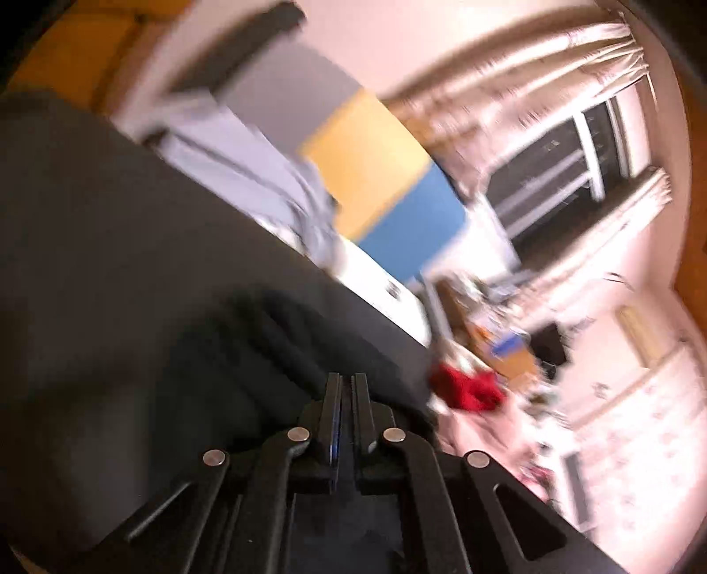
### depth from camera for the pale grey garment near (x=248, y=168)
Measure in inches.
~23.2 in.

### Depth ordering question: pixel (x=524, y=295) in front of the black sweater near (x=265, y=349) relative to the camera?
Nope.

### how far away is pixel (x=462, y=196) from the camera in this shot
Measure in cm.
~107.4 cm.

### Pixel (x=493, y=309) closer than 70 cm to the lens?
Nope.

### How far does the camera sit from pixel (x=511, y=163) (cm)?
~125.0 cm.

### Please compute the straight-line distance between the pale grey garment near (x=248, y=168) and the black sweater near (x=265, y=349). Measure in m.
~0.513 m.

